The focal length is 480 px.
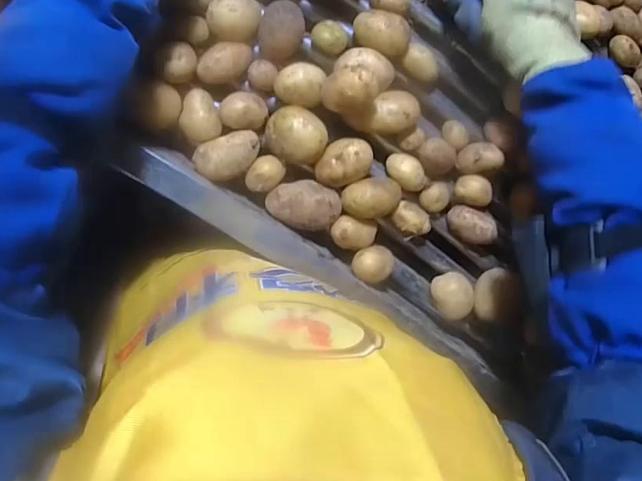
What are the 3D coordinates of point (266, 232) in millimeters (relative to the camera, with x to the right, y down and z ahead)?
(-44, -7, 389)

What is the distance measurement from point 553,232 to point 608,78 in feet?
0.43

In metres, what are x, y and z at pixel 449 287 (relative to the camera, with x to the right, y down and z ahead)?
(0.124, 0.042, 0.452)

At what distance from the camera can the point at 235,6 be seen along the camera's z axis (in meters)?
0.35

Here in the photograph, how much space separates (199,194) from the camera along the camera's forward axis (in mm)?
367

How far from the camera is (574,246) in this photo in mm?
307

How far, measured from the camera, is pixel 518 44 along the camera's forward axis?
32.7 centimetres

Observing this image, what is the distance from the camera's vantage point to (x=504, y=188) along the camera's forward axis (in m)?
0.46

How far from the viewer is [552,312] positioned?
299 mm

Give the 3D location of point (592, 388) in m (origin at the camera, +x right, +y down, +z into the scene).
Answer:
(0.154, 0.075, 0.227)

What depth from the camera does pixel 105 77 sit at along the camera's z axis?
25.2 centimetres

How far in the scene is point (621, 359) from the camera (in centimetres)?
23.3

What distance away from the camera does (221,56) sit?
0.37 metres
